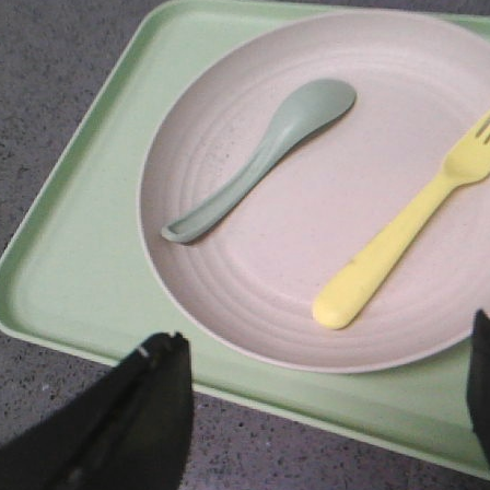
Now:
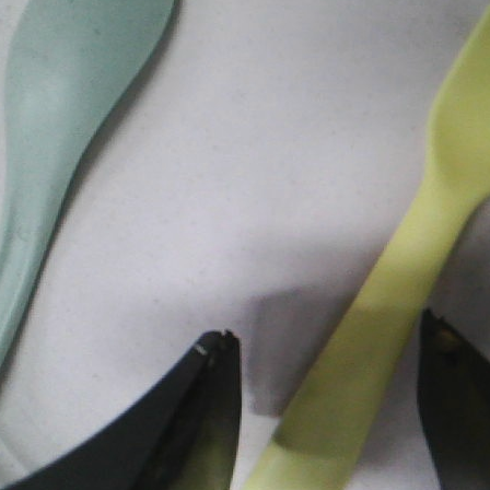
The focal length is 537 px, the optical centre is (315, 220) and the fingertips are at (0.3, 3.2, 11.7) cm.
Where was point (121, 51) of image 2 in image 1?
[325, 112]
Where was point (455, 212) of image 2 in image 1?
[447, 186]
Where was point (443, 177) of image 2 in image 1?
[445, 174]
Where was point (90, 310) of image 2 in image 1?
[271, 206]
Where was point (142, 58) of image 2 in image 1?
[332, 117]
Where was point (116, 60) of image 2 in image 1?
[321, 115]
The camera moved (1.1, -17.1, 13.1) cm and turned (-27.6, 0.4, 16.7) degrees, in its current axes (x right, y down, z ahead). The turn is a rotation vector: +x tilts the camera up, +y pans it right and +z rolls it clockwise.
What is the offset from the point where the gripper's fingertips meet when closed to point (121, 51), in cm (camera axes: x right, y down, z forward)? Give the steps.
Match in image 1: (325, 112)
Lens distortion: small
Without the rotation = (325, 112) rotated by (27.6, -0.4, -16.7) degrees = (239, -207)
Shift in y = -207 − 51 = -258 px
Pixels from centre = -207 − 220 = -427 px
Depth = (focal length × move down − pixels from centre × move ahead) ÷ shift = (537 × (-17.1) − (-427) × 13.1) ÷ (-258) = (-9182.7 − (-5593.7)) ÷ (-258) = -3589 ÷ (-258) = 13.9 cm
Right of the camera = (x − centre x) × depth ÷ focal length = (121 − 315) × 13.9 ÷ 537 = -5.0 cm
Down from the camera = (y − centre y) × depth ÷ focal length = (51 − 220) × 13.9 ÷ 537 = -4.4 cm
From the fingertips = (right, down, depth) − fingertips = (-5.0, -4.4, 13.9) − (0.3, 3.2, 11.7) = (-5.3, -7.6, 2.2) cm
Is that point where the fingertips would close? no
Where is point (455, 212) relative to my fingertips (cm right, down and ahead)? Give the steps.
Match in image 1: (447, 186)
Lens distortion: small
Without the rotation = (447, 186) rotated by (27.6, -0.4, -16.7) degrees = (406, -148)
Shift in y = -148 − 212 = -360 px
Pixels from centre = -148 − 220 = -368 px
Depth = (focal length × move down − pixels from centre × move ahead) ÷ shift = (537 × (-17.1) − (-368) × 13.1) ÷ (-360) = (-9182.7 − (-4820.8)) ÷ (-360) = -4361.9 ÷ (-360) = 12.1 cm
Right of the camera = (x − centre x) × depth ÷ focal length = (455 − 315) × 12.1 ÷ 537 = 3.2 cm
Down from the camera = (y − centre y) × depth ÷ focal length = (212 − 220) × 12.1 ÷ 537 = -0.2 cm
From the fingertips = (right, down, depth) − fingertips = (3.2, -0.2, 12.1) − (0.3, 3.2, 11.7) = (2.9, -3.4, 0.4) cm
Is that point where the fingertips would close? no
